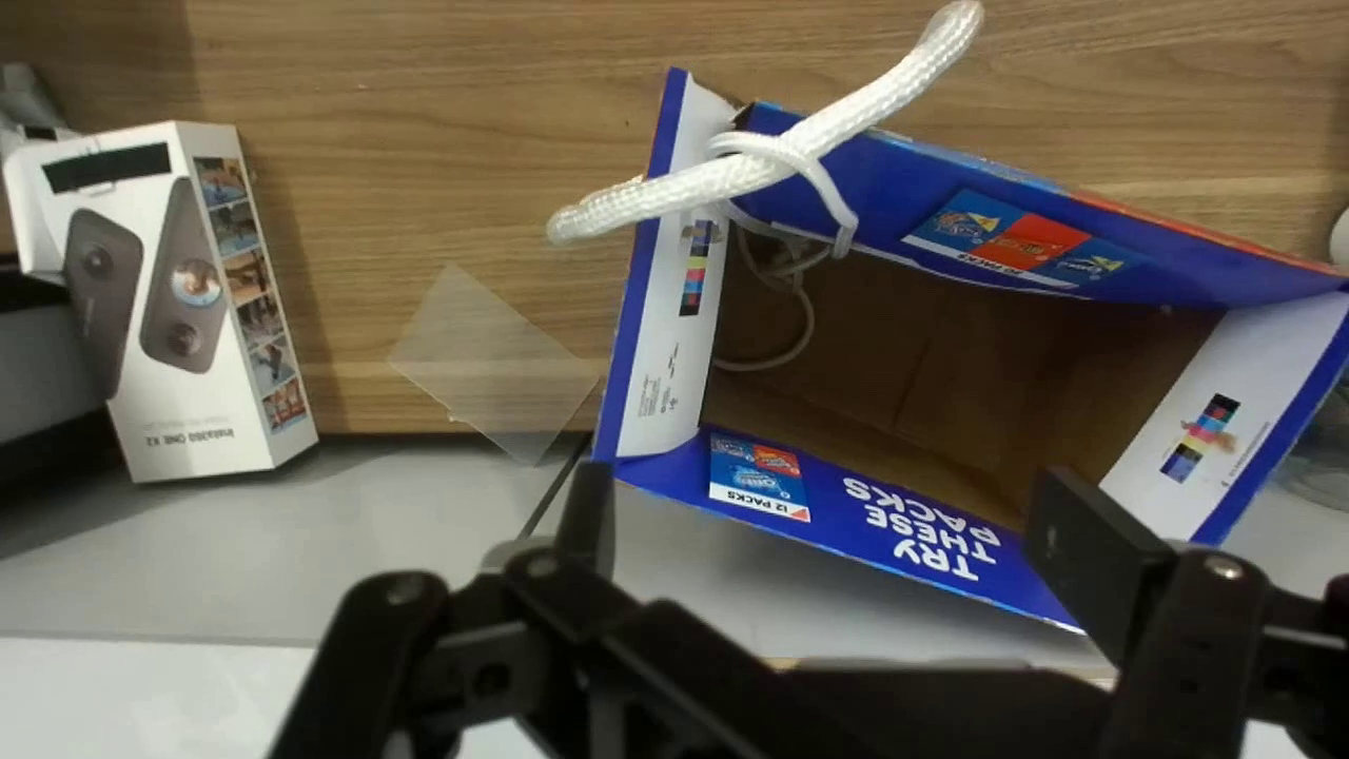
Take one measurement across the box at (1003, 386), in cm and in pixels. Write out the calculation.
Real size ≈ 25.8 cm
Endpoints: (630, 272), (1271, 469)
Size in the image = √((1271 − 630)² + (469 − 272)²) = 671 px
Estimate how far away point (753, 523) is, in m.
0.320
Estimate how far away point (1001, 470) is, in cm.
52.4
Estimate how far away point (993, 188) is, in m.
0.279
